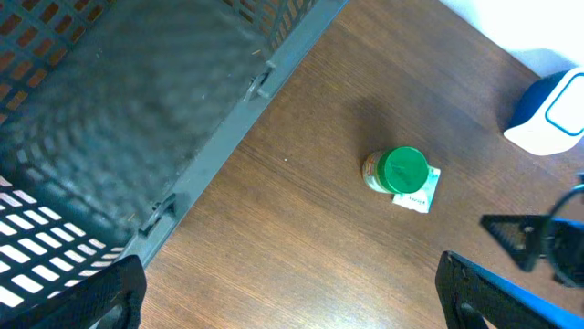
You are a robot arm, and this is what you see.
1. Pixel (464,161) vs pixel (116,67), which is nearer the lens? Answer in a sentence.
It looks like pixel (116,67) is nearer.
2. What depth does the camera see pixel (363,195) at? Tell me briefly.
19.1 inches from the camera.
3. Tell me how far into the scene pixel (379,300) sits, measured from the camera. Answer in a sentence.
The camera is 18.9 inches from pixel (379,300).
4. how far away is pixel (246,292) from pixel (464,161)
Tell me briefly.
Around 16.8 inches.
5. Quick check: how far is pixel (116,67) from pixel (379,300)? Answer in a sentence.
It comes to 21.4 inches.
6. the depth at pixel (473,92)? Answer in a sentence.
It's roughly 20.8 inches from the lens.
7. For this image, determine the depth of pixel (246,292). Answer in a sentence.
That's 17.7 inches.
8. Pixel (293,215) — depth? Answer in a sentence.
It's roughly 18.3 inches from the lens.
